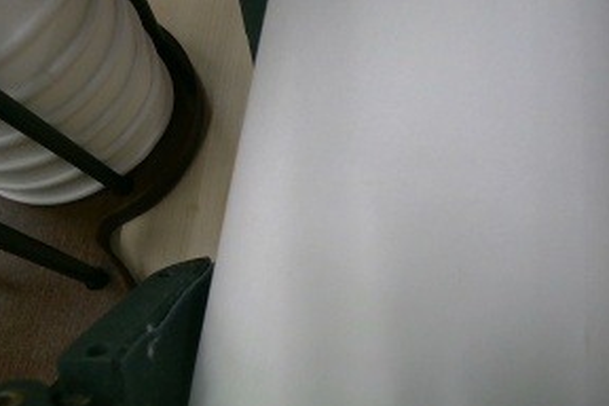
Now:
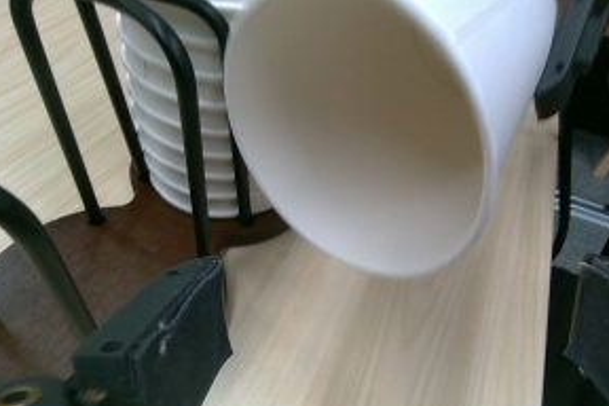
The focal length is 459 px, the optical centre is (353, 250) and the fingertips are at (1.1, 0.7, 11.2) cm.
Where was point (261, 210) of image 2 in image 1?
[131, 167]
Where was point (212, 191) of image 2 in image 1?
[51, 175]
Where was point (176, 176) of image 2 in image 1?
[3, 176]
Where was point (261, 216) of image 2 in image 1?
[137, 173]
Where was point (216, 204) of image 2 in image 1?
[68, 185]
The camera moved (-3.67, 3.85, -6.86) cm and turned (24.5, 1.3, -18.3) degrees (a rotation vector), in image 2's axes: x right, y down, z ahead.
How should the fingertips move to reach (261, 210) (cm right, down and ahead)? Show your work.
Same point in image 1: (131, 167)
Lens distortion: small
Without the rotation = (131, 167) rotated by (-24.5, -1.3, 18.3) degrees = (128, 295)
Parallax in x = 128 - 261 = -133 px
Pixels from centre = 128 - 353 = -225 px
Depth = (focal length * move right - pixels from centre * move ahead) / parallax = (459 * (-3.67) - (-225) * (-6.86)) / (-133) = (-1684.53 - 1543.5) / (-133) = -3228.03 / (-133) = 24.3 cm
Right of the camera = (x - centre x) * depth / focal length = (261 - 353) * 24.3 / 459 = -4.9 cm
Down from the camera = (y - centre y) * depth / focal length = (210 - 250) * 24.3 / 459 = -2.1 cm
From the fingertips = (right, down, depth) - fingertips = (-4.9, -2.1, 24.3) - (1.1, 0.7, 11.2) = (-6.0, -2.8, 13.1) cm
Would the fingertips close on that exact spot? no
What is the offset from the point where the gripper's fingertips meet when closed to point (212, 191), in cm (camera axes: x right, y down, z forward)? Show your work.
Same point in image 1: (51, 175)
Lens distortion: small
Without the rotation = (51, 175) rotated by (-24.5, -1.3, 18.3) degrees = (50, 277)
Parallax in x = 50 - 212 = -162 px
Pixels from centre = 50 - 353 = -303 px
Depth = (focal length * move right - pixels from centre * move ahead) / parallax = (459 * (-3.67) - (-303) * (-6.86)) / (-162) = (-1684.53 - 2078.58) / (-162) = -3763.11 / (-162) = 23.2 cm
Right of the camera = (x - centre x) * depth / focal length = (212 - 353) * 23.2 / 459 = -7.1 cm
Down from the camera = (y - centre y) * depth / focal length = (191 - 250) * 23.2 / 459 = -3.0 cm
From the fingertips = (right, down, depth) - fingertips = (-7.1, -3.0, 23.2) - (1.1, 0.7, 11.2) = (-8.2, -3.7, 12.0) cm
Would the fingertips close on that exact spot? no
